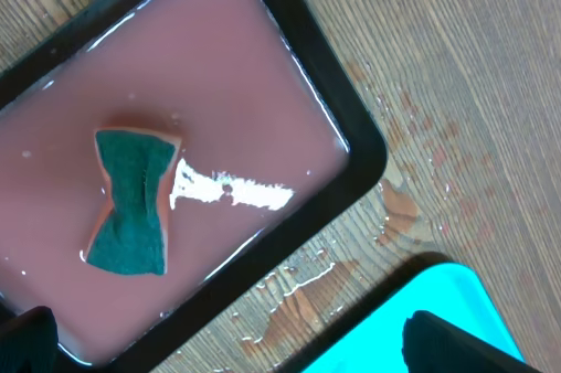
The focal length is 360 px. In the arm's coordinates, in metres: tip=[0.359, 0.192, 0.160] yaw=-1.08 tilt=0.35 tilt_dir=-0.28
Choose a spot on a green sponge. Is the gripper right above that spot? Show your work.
Green sponge: pixel (127, 247)
Spot straight below the gripper: (171, 201)
Gap right in the picture ~ -0.031 m
Gap up in the picture ~ -0.023 m
Picture right, in the arm's axes = (cos(yaw), sin(yaw)) = (cos(-1.08), sin(-1.08)) = (0.471, -0.882)
Picture up, in the arm's axes = (-sin(yaw), cos(yaw)) = (0.882, 0.471)
Move = gap right * picture right + gap up * picture up = -0.031 * (0.471, -0.882) + (-0.023) * (0.882, 0.471) = (-0.035, 0.017) m
Goal = tip + move = (0.359, 0.192) + (-0.035, 0.017) = (0.324, 0.209) m
Distance to move = sqrt((-0.035)**2 + 0.017**2) = 0.039 m
Lined up (within 0.02 m)? 0.039 >= 0.02, so no
